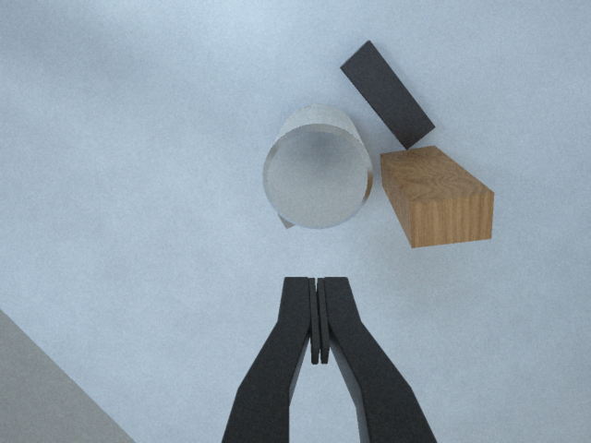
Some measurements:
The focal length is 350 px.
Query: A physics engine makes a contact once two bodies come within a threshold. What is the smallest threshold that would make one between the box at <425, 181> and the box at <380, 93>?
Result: 0.004 m
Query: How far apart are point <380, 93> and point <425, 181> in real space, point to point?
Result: 0.091 m
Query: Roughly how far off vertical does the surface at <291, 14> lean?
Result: 90 deg
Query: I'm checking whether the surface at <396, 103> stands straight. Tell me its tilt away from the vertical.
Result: 90 deg
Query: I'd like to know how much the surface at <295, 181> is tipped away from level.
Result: 0 deg
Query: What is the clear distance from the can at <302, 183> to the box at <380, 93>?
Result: 0.020 m
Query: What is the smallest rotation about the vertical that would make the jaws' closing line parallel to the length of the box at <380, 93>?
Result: 46 deg
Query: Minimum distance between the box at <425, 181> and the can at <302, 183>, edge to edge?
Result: 0.022 m
